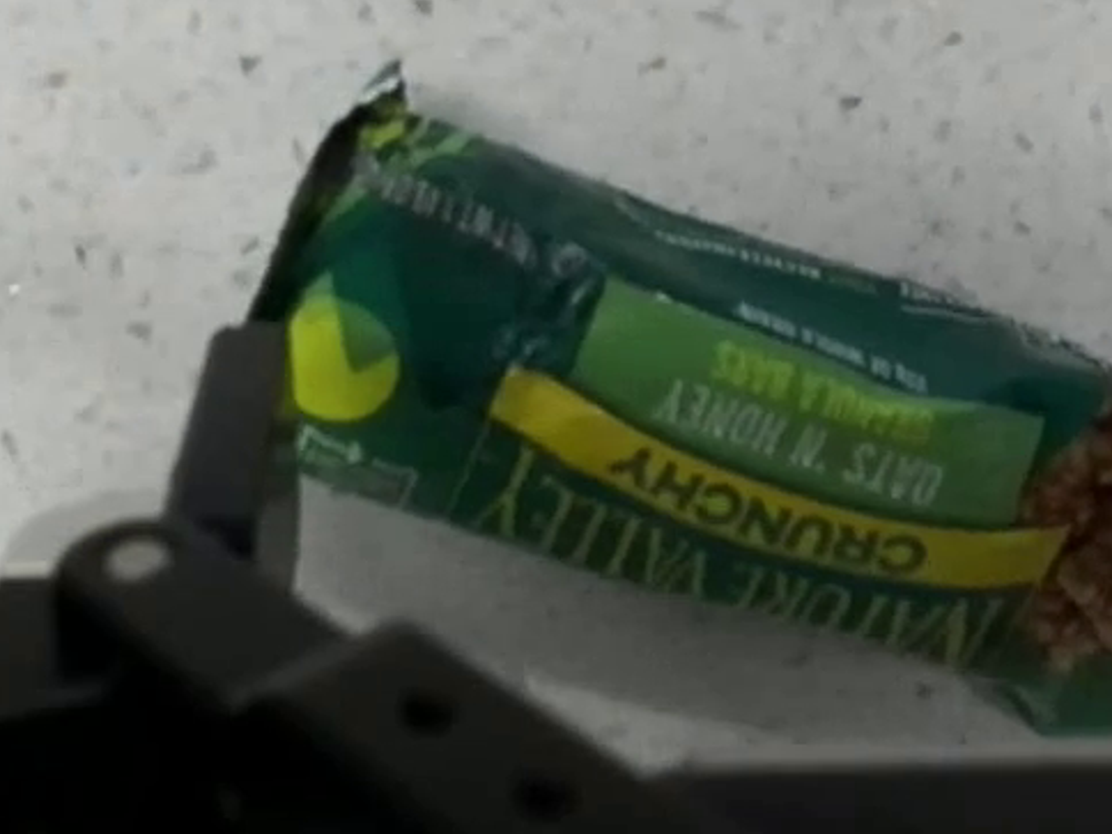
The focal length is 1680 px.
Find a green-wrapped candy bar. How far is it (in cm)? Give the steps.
Pixel: (736, 421)
Endpoints: (719, 603), (849, 269)
Apparent size = √((849 − 719)² + (603 − 269)²) = 358 px
Physical size ≈ 4.1 cm
Distance from the camera = focal length × physical size ÷ apparent size = 1680 × 4.1 ÷ 358 = 19.2 cm
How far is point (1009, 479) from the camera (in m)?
0.18
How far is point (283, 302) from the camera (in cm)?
18.3
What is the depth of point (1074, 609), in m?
0.19
